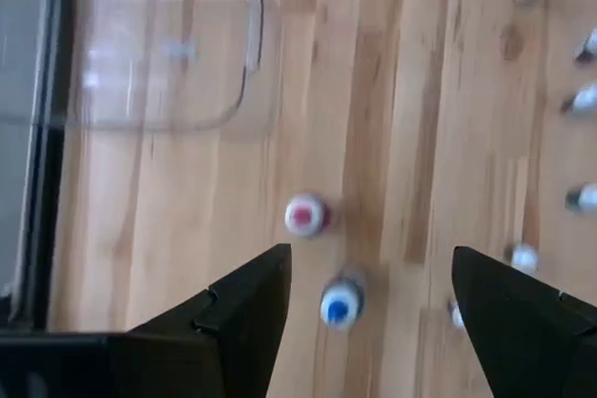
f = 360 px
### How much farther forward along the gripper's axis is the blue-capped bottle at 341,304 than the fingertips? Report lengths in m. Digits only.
0.124

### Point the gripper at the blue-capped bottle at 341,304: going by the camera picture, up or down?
down

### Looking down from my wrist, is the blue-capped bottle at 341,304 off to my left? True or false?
True.

